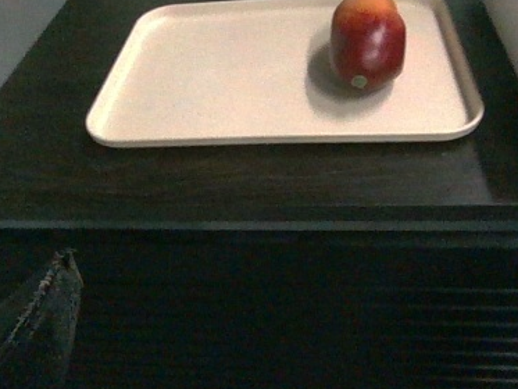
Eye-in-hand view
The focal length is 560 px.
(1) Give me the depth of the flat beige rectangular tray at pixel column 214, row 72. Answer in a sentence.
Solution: From the lens, the flat beige rectangular tray at pixel column 214, row 72 is about 503mm away.
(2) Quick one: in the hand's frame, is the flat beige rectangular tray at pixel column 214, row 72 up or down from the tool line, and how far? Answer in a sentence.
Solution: The up/down move of the end effector in its own frame that lines it up with the flat beige rectangular tray at pixel column 214, row 72 is 125mm down.
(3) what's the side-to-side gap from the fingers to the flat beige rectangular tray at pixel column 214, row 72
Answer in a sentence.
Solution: The arm's lateral step to align the jaws with the flat beige rectangular tray at pixel column 214, row 72 is 43mm left.
